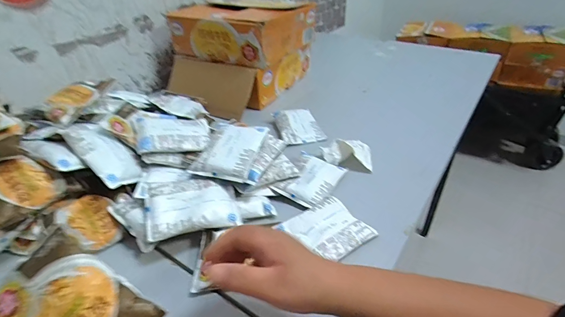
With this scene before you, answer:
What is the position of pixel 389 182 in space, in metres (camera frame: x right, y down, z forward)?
(0.567, 0.129, 1.712)

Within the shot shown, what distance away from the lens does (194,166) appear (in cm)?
51.3

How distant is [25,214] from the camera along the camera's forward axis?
458mm

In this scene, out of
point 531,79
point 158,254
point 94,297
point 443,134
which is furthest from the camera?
point 531,79

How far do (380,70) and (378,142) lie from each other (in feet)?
1.442

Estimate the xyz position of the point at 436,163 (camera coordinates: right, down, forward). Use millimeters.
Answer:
(722, 22, 1520)

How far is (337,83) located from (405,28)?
2.548 ft

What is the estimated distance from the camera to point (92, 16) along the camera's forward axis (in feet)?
2.560

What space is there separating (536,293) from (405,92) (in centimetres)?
156.1

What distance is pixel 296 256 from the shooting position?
11.95 inches

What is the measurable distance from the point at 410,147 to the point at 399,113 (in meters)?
0.216

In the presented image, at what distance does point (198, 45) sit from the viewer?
0.866 meters

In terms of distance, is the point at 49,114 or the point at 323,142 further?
the point at 323,142

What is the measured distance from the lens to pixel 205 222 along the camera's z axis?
1.523ft

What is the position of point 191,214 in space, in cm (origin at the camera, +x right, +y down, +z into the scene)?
(-13.0, 8.0, 46.3)

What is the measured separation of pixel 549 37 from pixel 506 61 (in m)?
0.299

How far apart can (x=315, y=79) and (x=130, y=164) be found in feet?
3.488

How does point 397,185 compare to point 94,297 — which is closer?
point 94,297

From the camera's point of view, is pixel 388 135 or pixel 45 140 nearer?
pixel 45 140

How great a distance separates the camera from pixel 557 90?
1.467 metres

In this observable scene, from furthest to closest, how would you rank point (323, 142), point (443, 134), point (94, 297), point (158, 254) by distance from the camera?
point (443, 134), point (323, 142), point (158, 254), point (94, 297)

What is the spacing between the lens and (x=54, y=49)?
0.735 metres

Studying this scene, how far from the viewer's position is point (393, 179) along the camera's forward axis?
5.553ft
